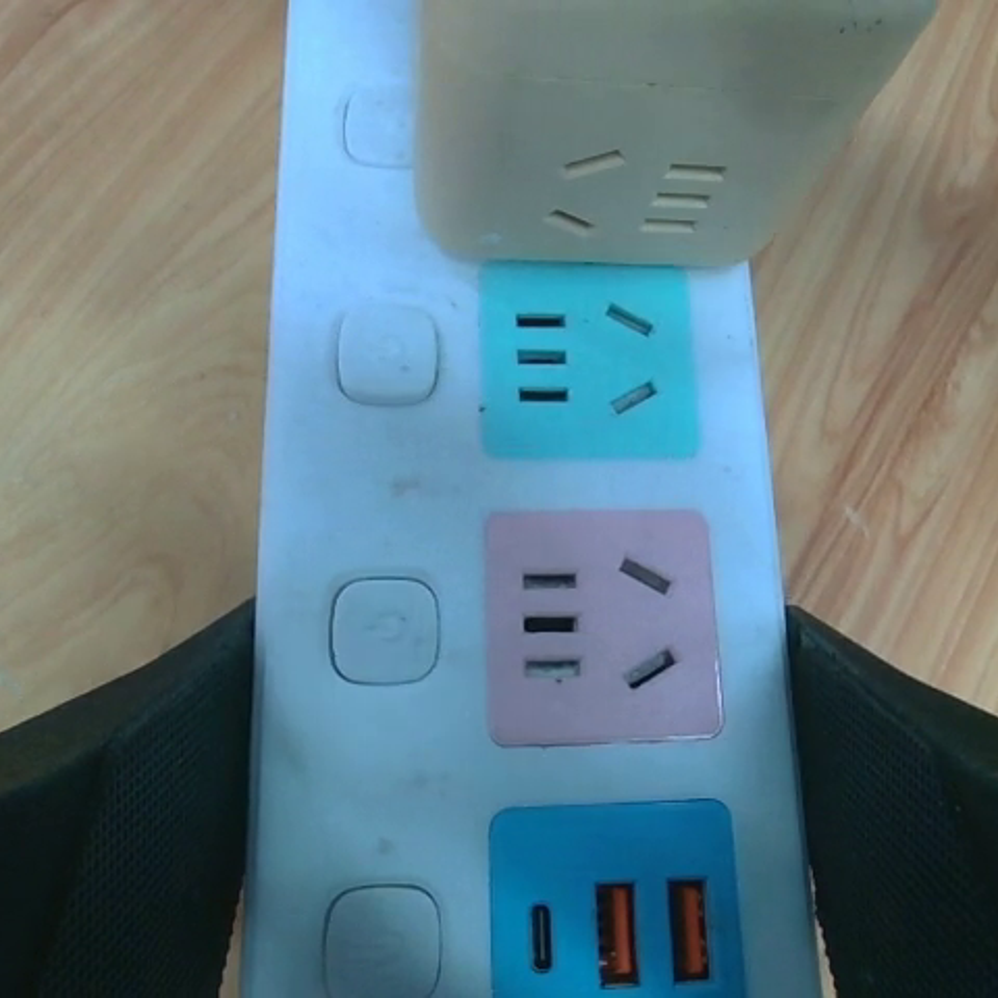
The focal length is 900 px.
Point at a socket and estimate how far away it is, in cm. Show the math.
Pixel: (599, 576)
Opposite edges: (601, 512), (605, 741)
Size in the image = √((605 - 601)² + (741 - 512)²) = 229 px
Physical size ≈ 3.2 cm
Depth = focal length · physical size / size in the image = 900 · 3.2 / 229 = 12.6 cm
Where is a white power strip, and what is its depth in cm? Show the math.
Pixel: (520, 591)
Opposite edges: (263, 499), (772, 499)
Size in the image = 772 - 263 = 509 px
Physical size ≈ 7.4 cm
Depth = focal length · physical size / size in the image = 900 · 7.4 / 509 = 13.1 cm
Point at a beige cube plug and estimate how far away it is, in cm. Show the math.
Pixel: (637, 123)
Opposite edges: (416, 133), (849, 133)
Size in the image = 849 - 416 = 433 px
Physical size ≈ 5.5 cm
Depth = focal length · physical size / size in the image = 900 · 5.5 / 433 = 11.4 cm
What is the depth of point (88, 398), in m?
0.161
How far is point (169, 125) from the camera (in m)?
0.177
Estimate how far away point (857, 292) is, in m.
0.187
